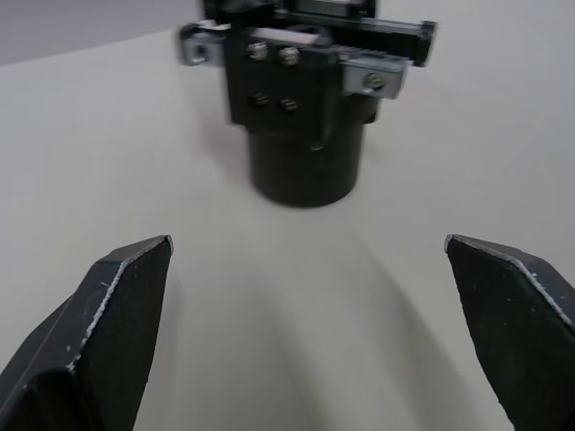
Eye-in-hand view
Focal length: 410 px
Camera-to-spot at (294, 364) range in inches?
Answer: Somewhere near 4.5 inches.
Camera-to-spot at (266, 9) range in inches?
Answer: Somewhere near 5.4 inches.
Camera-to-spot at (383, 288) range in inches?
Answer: Somewhere near 5.2 inches.
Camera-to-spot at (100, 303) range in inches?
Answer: Somewhere near 2.6 inches.
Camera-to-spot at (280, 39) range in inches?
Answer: Somewhere near 4.7 inches.
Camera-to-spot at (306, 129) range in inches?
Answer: Somewhere near 5.2 inches.
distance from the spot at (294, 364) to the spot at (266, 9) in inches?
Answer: Best guess: 4.5 inches.
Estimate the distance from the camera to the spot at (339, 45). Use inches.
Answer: That's 5.3 inches.
